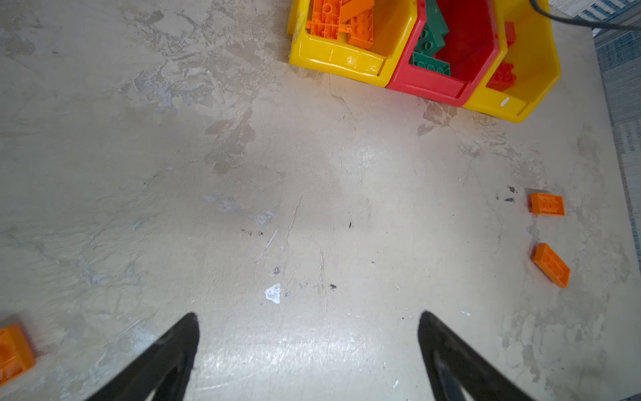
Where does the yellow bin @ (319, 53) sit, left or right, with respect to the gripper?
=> Right.
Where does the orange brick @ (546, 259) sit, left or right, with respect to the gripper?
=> Right.
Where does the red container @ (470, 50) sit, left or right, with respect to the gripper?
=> Right.
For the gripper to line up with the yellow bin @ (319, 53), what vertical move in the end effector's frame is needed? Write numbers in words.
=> Up by ten centimetres.
